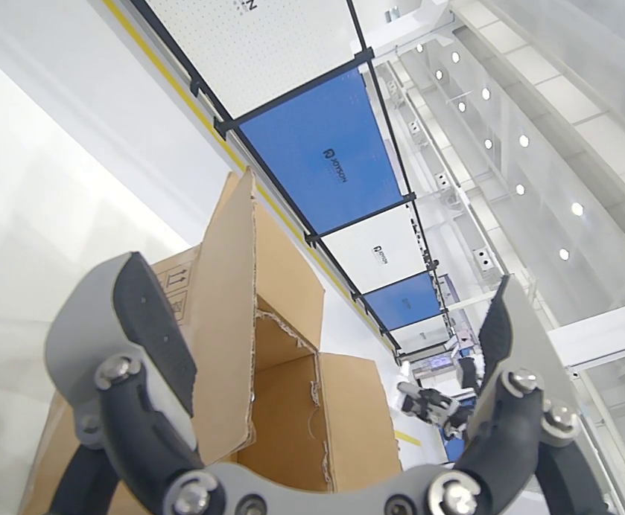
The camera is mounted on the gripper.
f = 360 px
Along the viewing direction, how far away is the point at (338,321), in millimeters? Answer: 3731 mm
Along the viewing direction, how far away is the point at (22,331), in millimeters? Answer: 345 mm
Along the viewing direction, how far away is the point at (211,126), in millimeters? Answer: 2482 mm
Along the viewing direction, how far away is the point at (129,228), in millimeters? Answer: 533 mm
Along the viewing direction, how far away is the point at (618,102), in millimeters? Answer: 4418 mm
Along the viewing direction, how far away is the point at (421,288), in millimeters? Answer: 4646 mm
